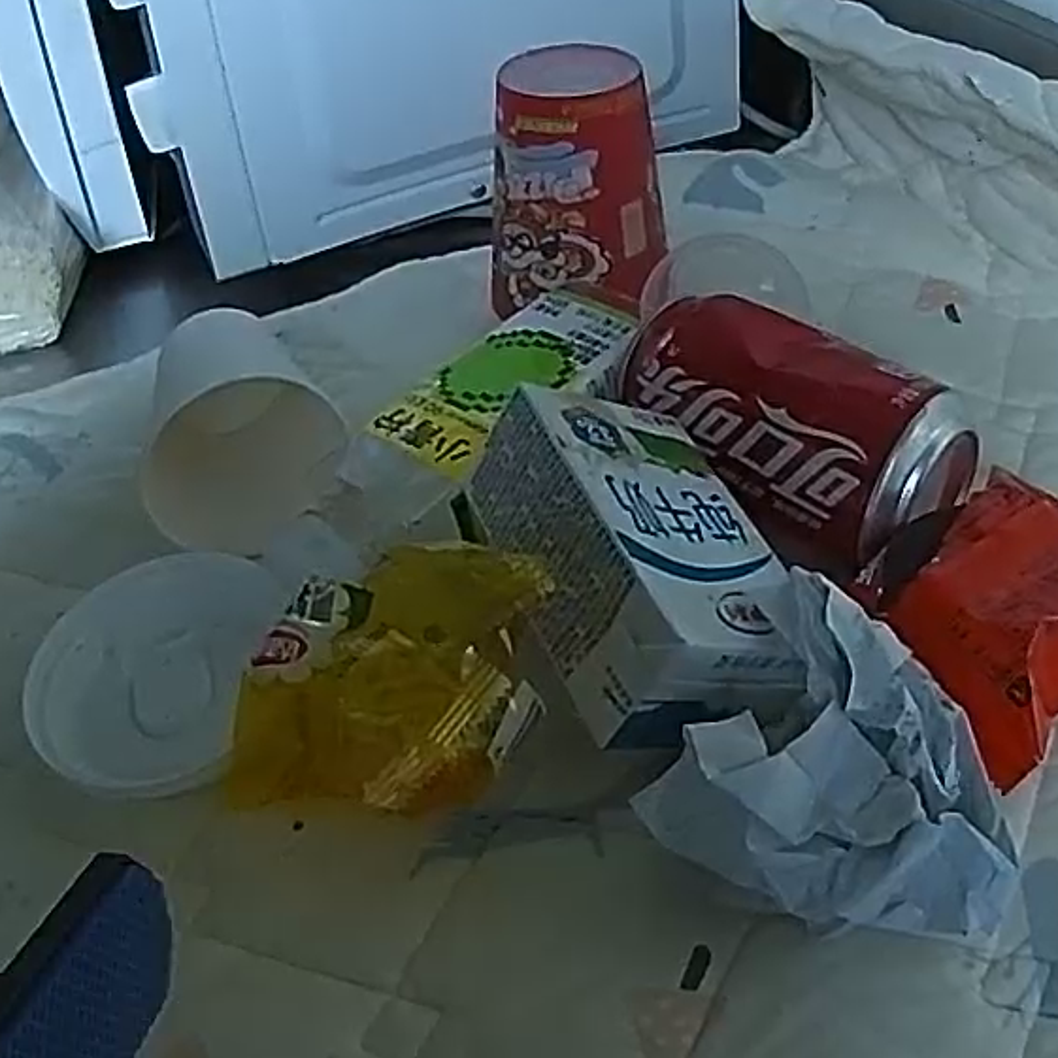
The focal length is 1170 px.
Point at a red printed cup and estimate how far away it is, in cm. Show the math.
Pixel: (576, 180)
Opposite edges: (493, 181), (659, 181)
Size in the image = 659 - 493 = 166 px
Physical size ~ 6.4 cm
Distance from the camera = focal length * physical size / size in the image = 1170 * 6.4 / 166 = 45.1 cm
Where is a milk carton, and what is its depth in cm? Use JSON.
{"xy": [662, 562], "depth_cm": 30.2}
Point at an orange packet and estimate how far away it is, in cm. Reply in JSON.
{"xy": [1040, 619], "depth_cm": 31.2}
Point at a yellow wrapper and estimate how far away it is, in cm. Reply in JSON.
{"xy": [387, 676], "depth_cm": 27.3}
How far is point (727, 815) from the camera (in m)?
0.266
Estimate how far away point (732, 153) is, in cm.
56.9
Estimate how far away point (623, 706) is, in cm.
29.1
